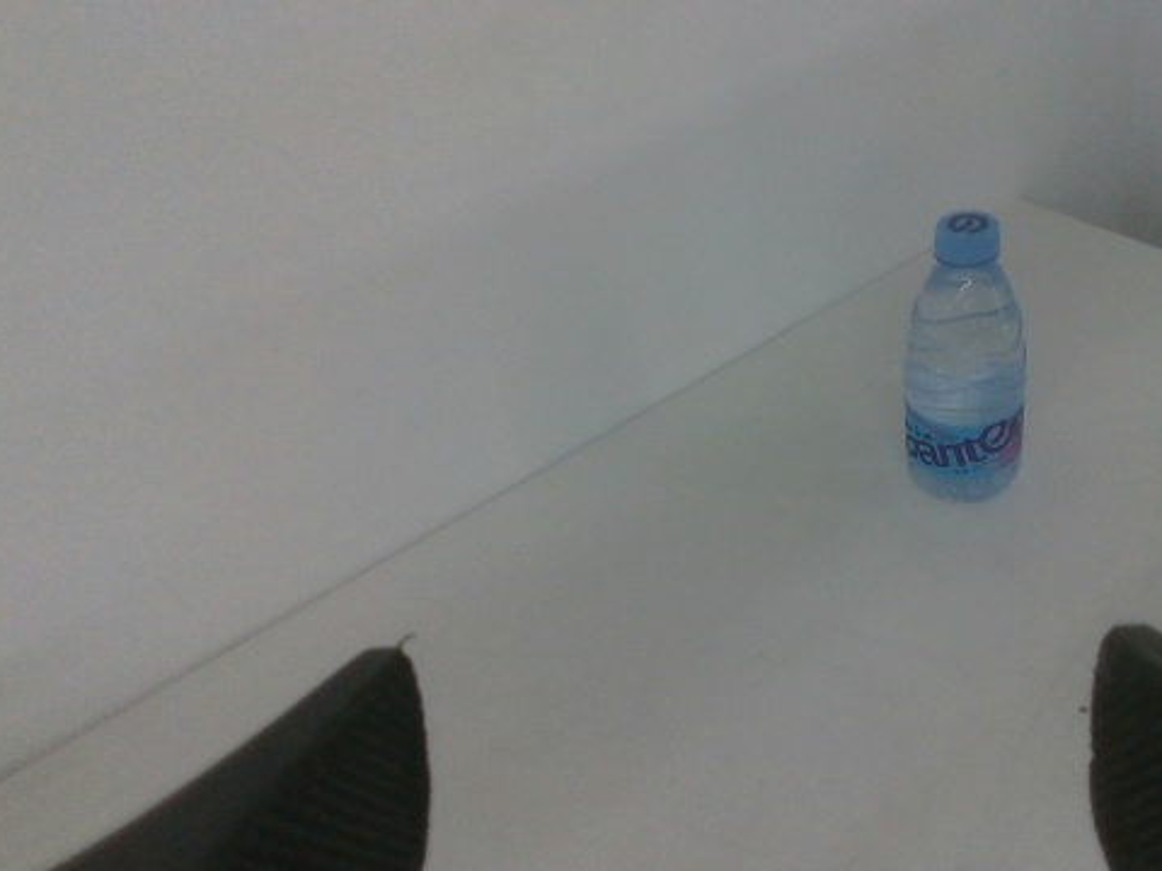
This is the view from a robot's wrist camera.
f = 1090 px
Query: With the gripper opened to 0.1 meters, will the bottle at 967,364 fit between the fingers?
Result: yes
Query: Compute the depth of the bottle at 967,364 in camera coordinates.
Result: 552 millimeters
